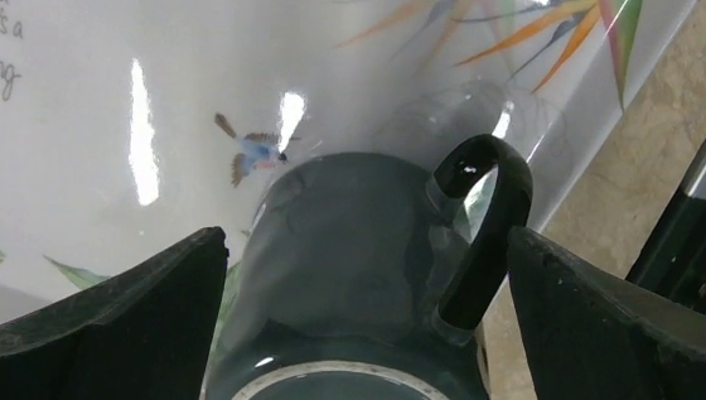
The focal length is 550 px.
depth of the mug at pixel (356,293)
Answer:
14.4 cm
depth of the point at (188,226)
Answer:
22.9 cm
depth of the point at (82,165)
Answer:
21.6 cm
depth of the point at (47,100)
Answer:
20.1 cm
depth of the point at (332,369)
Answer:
13.4 cm
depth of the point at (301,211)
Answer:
18.0 cm
